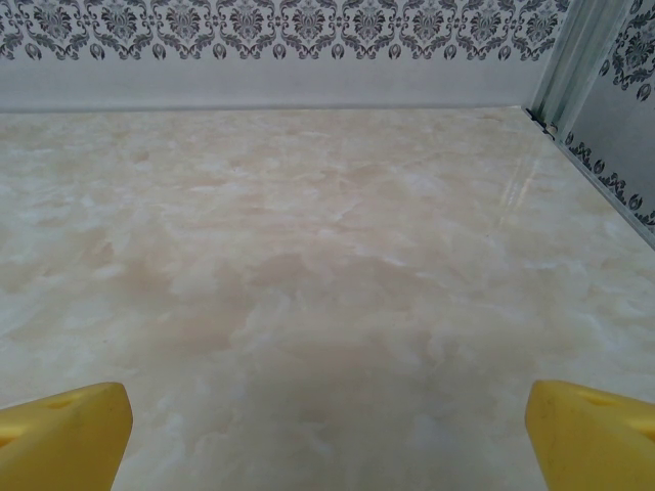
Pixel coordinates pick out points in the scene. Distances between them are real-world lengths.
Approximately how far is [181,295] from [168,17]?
29.3cm

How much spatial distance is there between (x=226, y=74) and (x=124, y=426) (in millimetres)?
394

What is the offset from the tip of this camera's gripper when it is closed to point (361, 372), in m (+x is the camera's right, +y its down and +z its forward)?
(0.016, 0.026, 0.107)

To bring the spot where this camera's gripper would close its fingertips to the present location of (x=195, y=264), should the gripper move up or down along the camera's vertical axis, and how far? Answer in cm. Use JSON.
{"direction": "up", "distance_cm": 2.6}

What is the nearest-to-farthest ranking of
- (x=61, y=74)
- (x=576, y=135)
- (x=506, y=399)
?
(x=506, y=399)
(x=61, y=74)
(x=576, y=135)

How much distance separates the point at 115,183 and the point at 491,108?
1.214ft

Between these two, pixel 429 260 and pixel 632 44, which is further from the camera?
pixel 632 44

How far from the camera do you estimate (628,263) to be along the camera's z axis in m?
0.263

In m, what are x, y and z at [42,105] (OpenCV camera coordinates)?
(-0.288, -0.146, 0.402)

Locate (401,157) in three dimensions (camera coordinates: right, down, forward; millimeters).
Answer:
(64, -80, 348)

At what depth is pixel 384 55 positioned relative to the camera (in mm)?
418

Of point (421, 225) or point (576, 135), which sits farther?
point (576, 135)

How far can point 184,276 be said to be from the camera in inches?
9.54

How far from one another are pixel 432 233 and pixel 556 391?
0.200m

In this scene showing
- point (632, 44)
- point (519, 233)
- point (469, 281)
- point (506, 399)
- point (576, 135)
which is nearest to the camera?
point (506, 399)

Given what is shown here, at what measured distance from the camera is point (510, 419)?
0.186m

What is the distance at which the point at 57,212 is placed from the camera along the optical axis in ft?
0.922

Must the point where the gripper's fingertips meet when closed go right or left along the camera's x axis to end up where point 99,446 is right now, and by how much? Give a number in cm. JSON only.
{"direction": "left", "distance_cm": 4.8}

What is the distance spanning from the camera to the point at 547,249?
0.887 ft

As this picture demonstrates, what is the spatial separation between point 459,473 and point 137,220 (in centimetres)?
24.5

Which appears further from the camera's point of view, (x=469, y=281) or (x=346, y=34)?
(x=346, y=34)

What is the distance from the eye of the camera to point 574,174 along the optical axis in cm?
33.9

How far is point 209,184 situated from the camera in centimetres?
31.0

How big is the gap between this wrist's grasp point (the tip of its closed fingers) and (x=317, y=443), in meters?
0.096

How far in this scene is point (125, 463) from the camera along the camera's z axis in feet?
0.548

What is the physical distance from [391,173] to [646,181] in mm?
238

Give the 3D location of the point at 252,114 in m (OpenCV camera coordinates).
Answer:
(-0.074, -0.133, 0.395)
